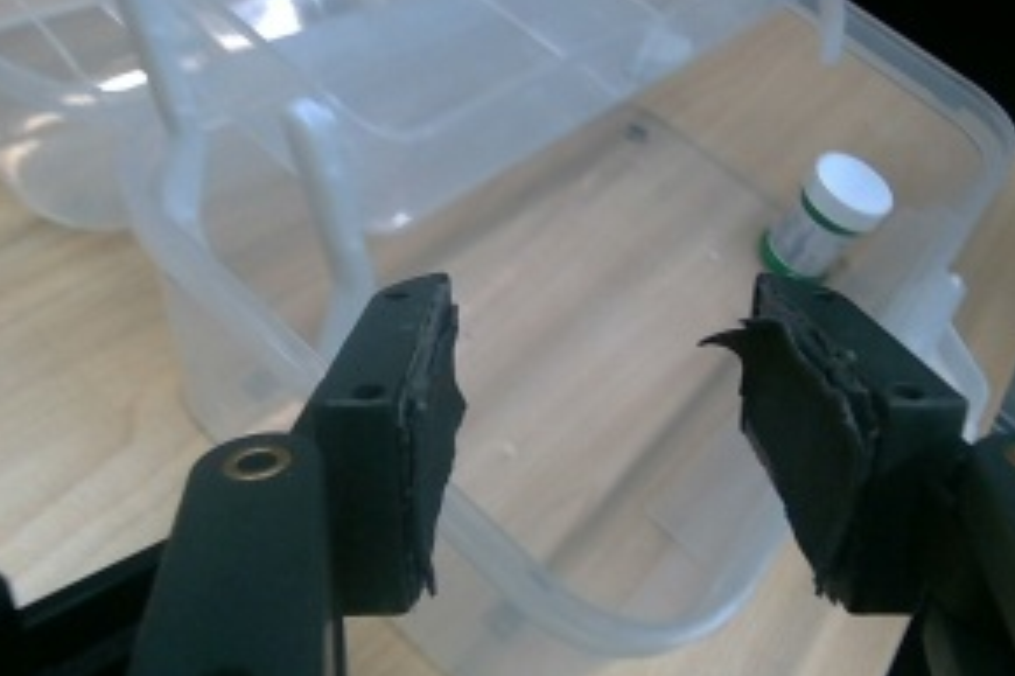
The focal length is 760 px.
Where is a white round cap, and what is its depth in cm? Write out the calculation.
Location: (848, 190)
Edges: (818, 162), (878, 222)
Span in the image = sqrt((878 - 818)^2 + (222 - 162)^2) = 85 px
Physical span: about 3.9 cm
Depth = focal length * physical span / span in the image = 760 * 3.9 / 85 = 34.9 cm
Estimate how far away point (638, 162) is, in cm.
41.2
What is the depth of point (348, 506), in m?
0.080
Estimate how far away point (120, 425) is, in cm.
25.0
